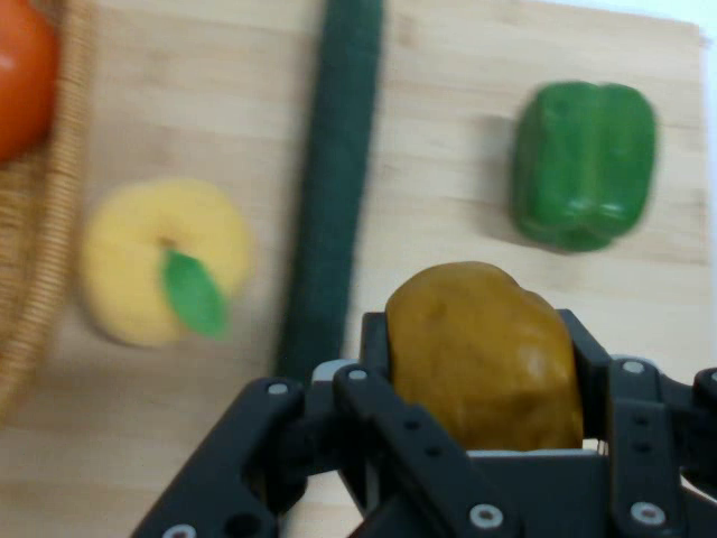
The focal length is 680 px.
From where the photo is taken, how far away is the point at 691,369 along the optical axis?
0.366 metres

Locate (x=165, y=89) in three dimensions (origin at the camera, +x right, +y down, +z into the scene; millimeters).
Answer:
(-110, -101, 386)

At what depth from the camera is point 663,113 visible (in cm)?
41.2

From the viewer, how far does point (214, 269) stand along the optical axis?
0.297 m

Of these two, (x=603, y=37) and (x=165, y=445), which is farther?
(x=603, y=37)

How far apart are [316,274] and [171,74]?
0.154 meters

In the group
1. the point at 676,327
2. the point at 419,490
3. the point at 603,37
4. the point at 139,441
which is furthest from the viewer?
the point at 603,37

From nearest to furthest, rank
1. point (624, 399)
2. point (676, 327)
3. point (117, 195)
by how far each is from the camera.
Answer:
point (624, 399) < point (117, 195) < point (676, 327)

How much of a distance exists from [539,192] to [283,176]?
13.8 centimetres

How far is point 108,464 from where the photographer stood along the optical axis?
0.322 metres

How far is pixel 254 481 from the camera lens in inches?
4.71

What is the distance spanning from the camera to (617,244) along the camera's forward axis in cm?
38.4

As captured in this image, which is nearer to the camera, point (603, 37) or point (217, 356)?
point (217, 356)

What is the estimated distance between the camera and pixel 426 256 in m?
0.371

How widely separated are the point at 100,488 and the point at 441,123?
0.264 metres

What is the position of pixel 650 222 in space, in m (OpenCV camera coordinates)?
(0.166, -0.026, 0.390)

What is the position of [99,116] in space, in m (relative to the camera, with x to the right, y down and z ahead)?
(-0.143, -0.084, 0.376)

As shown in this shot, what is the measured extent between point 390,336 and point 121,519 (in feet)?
0.686

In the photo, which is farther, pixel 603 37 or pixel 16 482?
pixel 603 37

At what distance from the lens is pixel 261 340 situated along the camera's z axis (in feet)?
1.139

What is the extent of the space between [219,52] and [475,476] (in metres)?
0.349

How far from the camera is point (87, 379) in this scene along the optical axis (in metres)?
0.333

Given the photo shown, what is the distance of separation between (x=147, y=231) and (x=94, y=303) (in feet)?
0.122
